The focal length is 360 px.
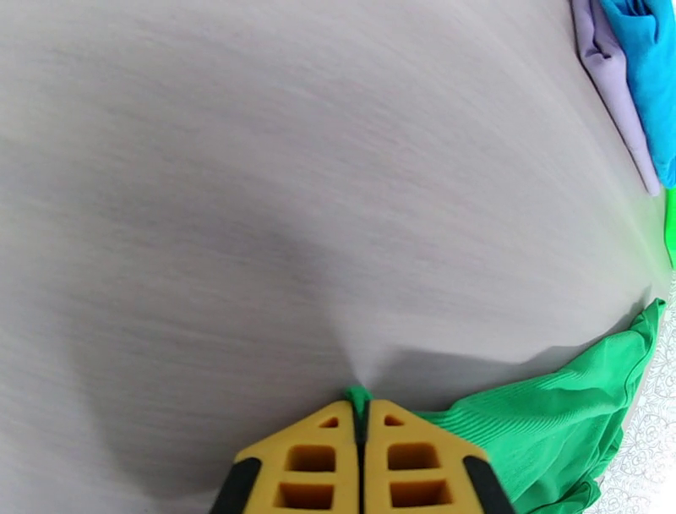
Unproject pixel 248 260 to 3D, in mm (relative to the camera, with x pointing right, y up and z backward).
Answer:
(-22, -2, -74)

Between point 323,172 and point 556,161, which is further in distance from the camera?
point 556,161

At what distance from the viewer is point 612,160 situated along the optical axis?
0.614ft

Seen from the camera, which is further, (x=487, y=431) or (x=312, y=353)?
(x=487, y=431)

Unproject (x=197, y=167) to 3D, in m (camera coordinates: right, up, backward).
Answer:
(-0.031, 0.017, -0.066)

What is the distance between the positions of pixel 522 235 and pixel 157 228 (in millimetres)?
123

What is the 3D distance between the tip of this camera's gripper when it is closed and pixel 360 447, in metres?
0.024

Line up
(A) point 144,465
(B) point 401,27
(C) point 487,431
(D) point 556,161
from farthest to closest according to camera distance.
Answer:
(D) point 556,161 > (C) point 487,431 > (B) point 401,27 > (A) point 144,465

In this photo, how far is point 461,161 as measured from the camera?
104mm

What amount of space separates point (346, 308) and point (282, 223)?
0.089ft

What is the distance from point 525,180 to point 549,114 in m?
0.042

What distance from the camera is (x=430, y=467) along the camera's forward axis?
0.220 feet

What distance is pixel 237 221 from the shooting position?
0.072m

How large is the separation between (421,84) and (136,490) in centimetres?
13.9

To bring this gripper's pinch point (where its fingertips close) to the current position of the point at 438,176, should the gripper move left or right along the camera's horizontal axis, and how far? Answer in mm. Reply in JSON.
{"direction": "right", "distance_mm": 23}

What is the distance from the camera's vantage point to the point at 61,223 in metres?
0.052

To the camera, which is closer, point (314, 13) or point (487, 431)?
point (314, 13)

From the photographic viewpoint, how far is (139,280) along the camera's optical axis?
0.062 meters

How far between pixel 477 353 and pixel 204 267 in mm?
99

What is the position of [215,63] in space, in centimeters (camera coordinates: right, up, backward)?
(-2.9, 4.0, -6.4)

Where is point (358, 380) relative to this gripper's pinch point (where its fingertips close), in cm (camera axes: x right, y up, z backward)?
(0.0, 1.2, -0.4)

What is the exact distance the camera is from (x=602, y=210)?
17.9 cm

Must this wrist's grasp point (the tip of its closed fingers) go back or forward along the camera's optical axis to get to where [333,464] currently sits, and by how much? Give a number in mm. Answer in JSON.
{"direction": "back", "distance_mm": 21}

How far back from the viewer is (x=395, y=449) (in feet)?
0.222

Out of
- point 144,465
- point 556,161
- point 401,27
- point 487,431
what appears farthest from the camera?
point 556,161

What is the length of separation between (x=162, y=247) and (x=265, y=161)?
2.8 centimetres

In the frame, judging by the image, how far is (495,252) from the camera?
0.118m
